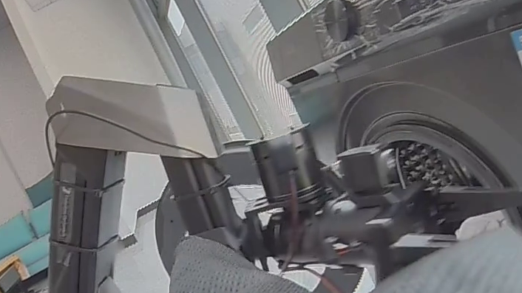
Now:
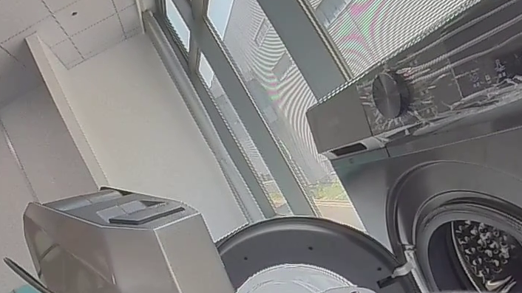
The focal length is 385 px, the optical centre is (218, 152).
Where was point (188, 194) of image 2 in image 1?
hidden
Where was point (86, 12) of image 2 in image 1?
out of view
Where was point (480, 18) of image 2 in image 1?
out of view
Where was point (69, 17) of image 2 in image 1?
out of view
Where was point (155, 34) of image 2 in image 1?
out of view
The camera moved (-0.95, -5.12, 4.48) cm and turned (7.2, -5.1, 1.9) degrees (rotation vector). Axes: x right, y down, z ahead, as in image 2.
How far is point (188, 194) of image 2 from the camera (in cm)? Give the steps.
Same point in image 1: hidden, so can't triangulate
Estimated depth ≈ 454.8 cm
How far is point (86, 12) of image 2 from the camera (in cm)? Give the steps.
Same point in image 1: out of view, so can't triangulate
Estimated depth ≈ 377.7 cm
